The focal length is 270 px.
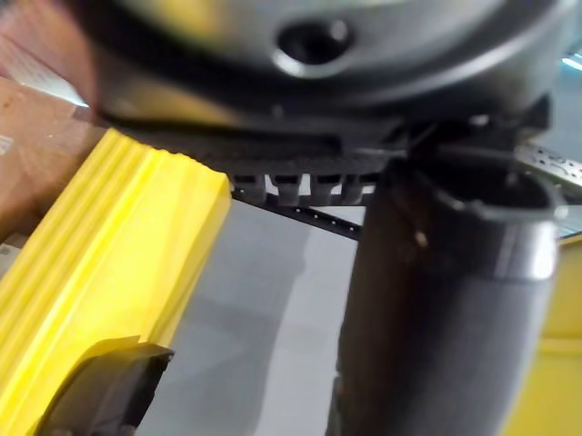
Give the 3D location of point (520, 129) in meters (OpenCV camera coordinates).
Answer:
(0.043, -0.021, 0.053)

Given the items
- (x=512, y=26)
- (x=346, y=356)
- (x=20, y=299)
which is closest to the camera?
(x=512, y=26)

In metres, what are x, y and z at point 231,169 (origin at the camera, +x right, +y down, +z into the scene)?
(-0.020, -0.018, 0.075)

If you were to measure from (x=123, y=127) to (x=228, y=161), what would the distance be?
22 mm

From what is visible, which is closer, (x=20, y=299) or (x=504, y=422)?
(x=504, y=422)

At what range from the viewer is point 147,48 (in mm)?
45

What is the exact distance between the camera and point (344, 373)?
0.227ft

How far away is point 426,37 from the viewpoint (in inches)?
1.81

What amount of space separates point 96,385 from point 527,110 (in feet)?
1.187

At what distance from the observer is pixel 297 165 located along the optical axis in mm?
72

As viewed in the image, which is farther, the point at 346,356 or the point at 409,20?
the point at 346,356

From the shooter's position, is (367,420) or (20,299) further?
(20,299)

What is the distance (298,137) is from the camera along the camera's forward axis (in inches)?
2.33

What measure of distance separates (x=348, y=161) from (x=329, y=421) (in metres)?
0.074

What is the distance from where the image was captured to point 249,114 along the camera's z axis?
53 mm

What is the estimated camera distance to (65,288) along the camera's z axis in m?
0.219

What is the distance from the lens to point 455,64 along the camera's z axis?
4.7cm

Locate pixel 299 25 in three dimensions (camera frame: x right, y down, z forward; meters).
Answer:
(0.000, -0.034, 0.044)

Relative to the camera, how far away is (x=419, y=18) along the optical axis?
0.043m

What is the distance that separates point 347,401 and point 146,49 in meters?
0.084

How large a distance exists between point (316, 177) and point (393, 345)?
0.185ft

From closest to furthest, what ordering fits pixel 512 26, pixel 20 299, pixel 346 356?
pixel 512 26, pixel 346 356, pixel 20 299
